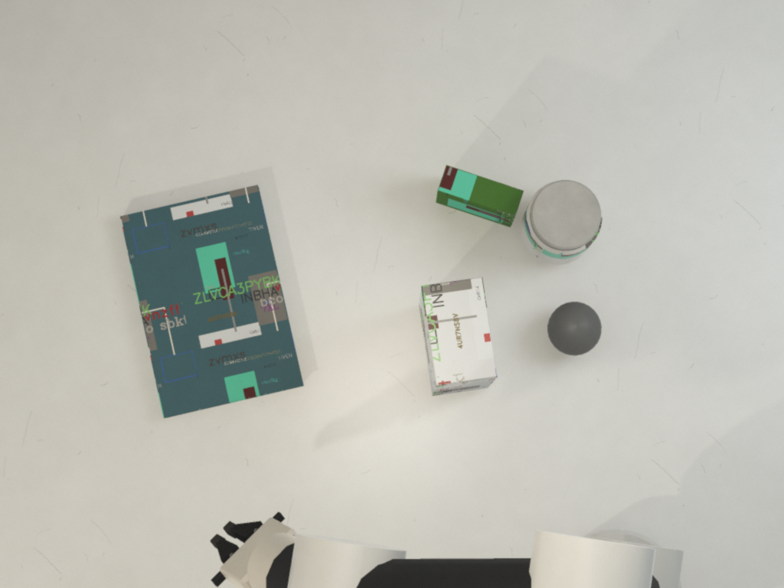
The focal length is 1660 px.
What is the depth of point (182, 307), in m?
1.763
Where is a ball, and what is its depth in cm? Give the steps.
Pixel: (574, 328)
Edges: (547, 328), (601, 328)
Apparent span = 601 - 547 = 54 px
Actual span ≈ 5.6 cm
Distance = focal length * actual span / apparent span = 1660 * 5.6 / 54 = 172.1 cm
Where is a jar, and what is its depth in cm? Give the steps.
Pixel: (561, 222)
Edges: (529, 203), (593, 241)
Apparent span = sqrt((593 - 529)^2 + (241 - 203)^2) = 74 px
Actual span ≈ 7.6 cm
Distance = focal length * actual span / apparent span = 1660 * 7.6 / 74 = 170.5 cm
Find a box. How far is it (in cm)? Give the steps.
Pixel: (478, 196)
Edges: (440, 183), (517, 208)
Apparent span = sqrt((517 - 440)^2 + (208 - 183)^2) = 81 px
Actual span ≈ 8.3 cm
Distance = focal length * actual span / apparent span = 1660 * 8.3 / 81 = 170.1 cm
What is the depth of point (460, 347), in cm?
160.0
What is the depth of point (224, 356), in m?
1.757
